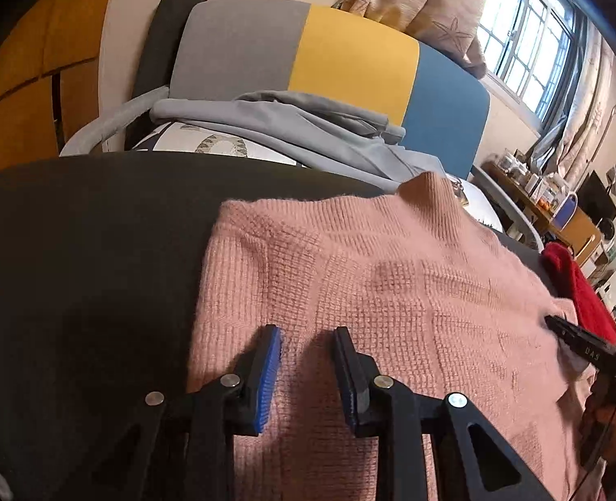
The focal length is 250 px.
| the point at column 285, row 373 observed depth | 0.099 m |
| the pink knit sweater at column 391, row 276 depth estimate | 0.146 m |
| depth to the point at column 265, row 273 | 0.126 m |
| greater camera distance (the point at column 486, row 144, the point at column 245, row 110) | the point at column 486, row 144 |
